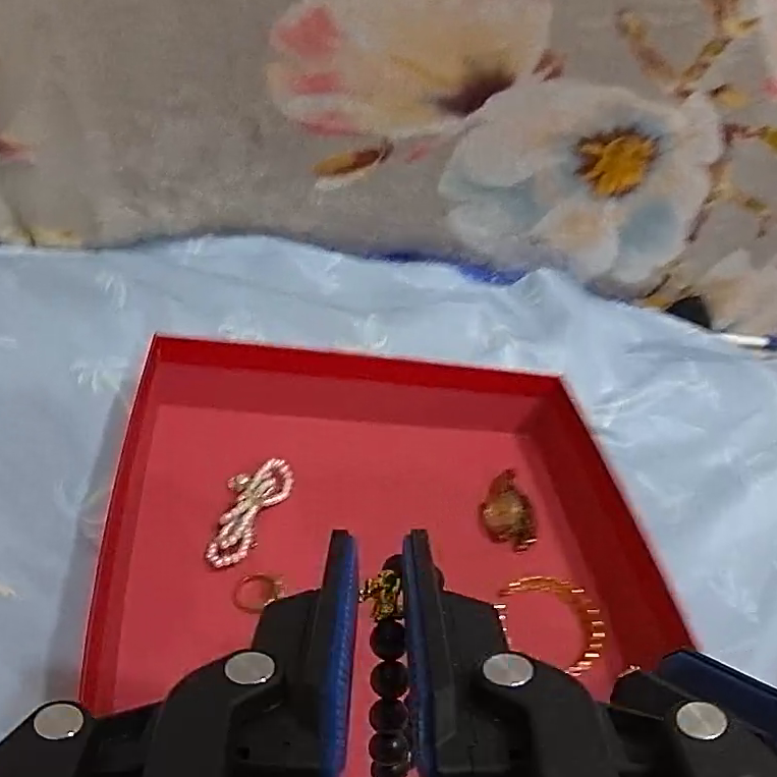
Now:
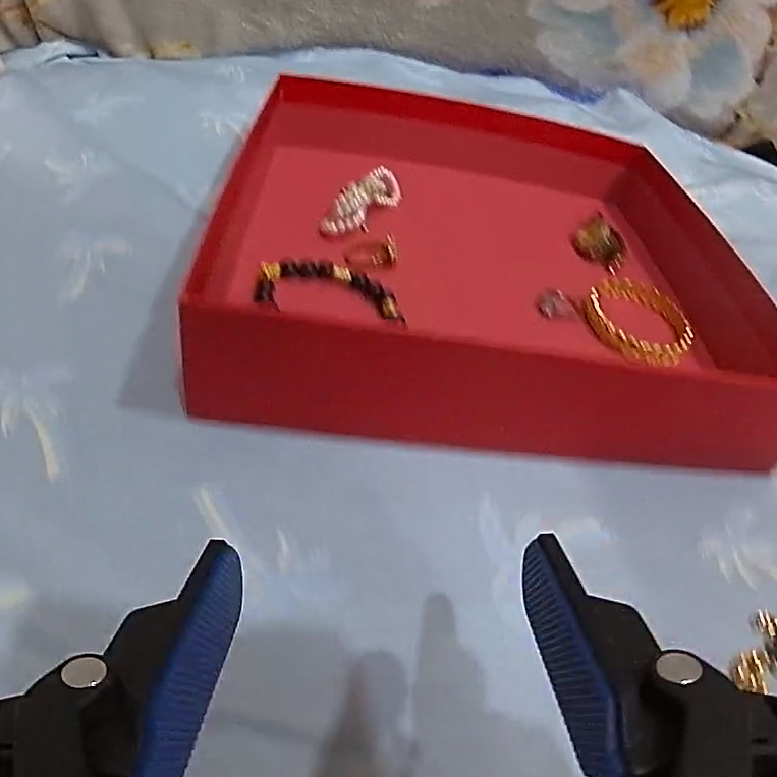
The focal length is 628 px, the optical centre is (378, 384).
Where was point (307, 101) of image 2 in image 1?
[189, 362]
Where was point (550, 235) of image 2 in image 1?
[457, 513]
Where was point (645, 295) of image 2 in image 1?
[553, 587]
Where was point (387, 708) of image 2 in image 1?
out of view
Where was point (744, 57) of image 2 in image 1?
[678, 218]
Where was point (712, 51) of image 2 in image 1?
[642, 215]
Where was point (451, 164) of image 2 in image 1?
[349, 417]
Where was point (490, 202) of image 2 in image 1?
[391, 470]
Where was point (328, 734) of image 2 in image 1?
out of view
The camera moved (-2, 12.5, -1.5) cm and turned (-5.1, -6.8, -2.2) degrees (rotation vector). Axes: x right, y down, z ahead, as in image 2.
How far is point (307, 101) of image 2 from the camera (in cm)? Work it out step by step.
Match in image 1: (189, 362)
Lens distortion: too large to triangulate
Depth ~ 34.9 cm
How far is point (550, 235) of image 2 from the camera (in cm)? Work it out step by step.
Match in image 1: (457, 513)
Lens distortion: small
Without the rotation = (457, 513) rotated by (5.1, 6.8, 2.2) degrees = (528, 462)
Disparity in y = 462 - 235 = 227 px
Pixels from centre = 462 - 384 = 78 px
Depth = (focal length * move down - pixels from centre * move ahead) / disparity = (628 * 12.5 - 78 * (-1.5)) / 227 = (7850 - (-117)) / 227 = 7967 / 227 = 35.1 cm
